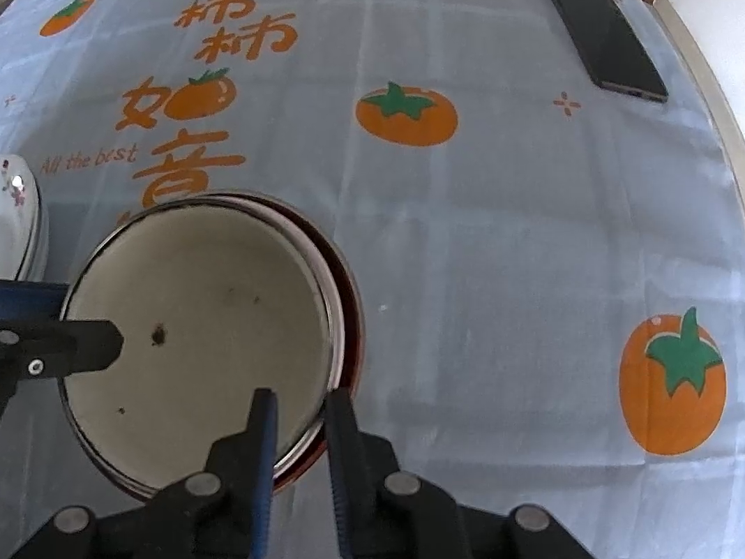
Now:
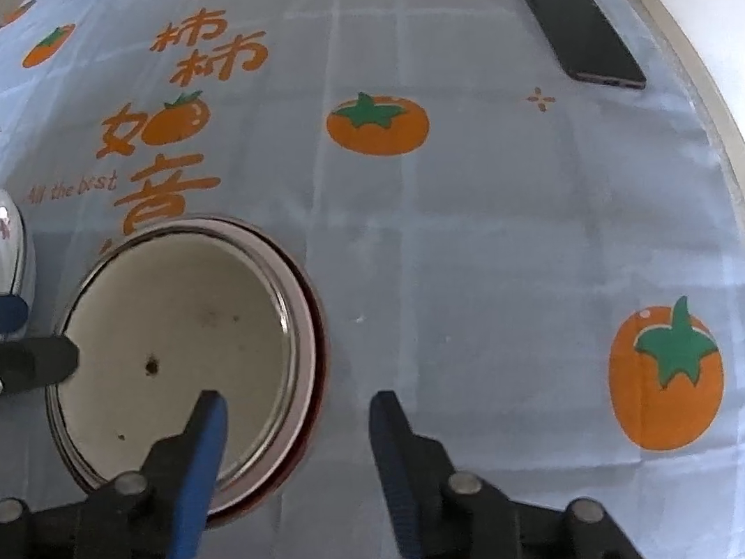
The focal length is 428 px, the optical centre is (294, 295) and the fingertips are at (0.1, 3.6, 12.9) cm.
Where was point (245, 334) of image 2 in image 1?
[266, 316]
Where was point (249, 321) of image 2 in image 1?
[271, 303]
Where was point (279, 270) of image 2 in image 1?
[310, 251]
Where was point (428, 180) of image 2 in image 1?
[456, 175]
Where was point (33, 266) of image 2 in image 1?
[47, 234]
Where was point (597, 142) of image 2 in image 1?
[619, 151]
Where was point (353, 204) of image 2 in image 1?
[381, 193]
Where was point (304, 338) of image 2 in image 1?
[335, 325]
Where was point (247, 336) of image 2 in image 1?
[269, 319]
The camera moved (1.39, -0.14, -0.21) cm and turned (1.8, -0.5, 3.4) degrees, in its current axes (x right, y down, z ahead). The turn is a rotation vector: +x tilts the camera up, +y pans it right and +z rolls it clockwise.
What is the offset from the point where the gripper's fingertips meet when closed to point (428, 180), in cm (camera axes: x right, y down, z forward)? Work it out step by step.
Same point in image 1: (456, 175)
Lens distortion: too large to triangulate
Estimated depth ≈ 22.5 cm
Right of the camera ≈ 7.5 cm
Down from the camera ≈ -6.4 cm
From the fingertips = (right, down, depth) - fingertips = (7.5, -6.4, 22.5) - (0.1, 3.6, 12.9) = (7.4, -10.0, 9.6) cm
If I closed now, would that point be between the fingertips? no
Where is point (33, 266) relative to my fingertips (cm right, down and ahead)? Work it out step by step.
Same point in image 1: (47, 234)
Lens distortion: too large to triangulate
Estimated depth ≈ 24.8 cm
Right of the camera ≈ -17.5 cm
Down from the camera ≈ -2.0 cm
From the fingertips = (right, down, depth) - fingertips = (-17.5, -2.0, 24.8) - (0.1, 3.6, 12.9) = (-17.6, -5.6, 11.9) cm
If I closed now, would that point be between the fingertips? no
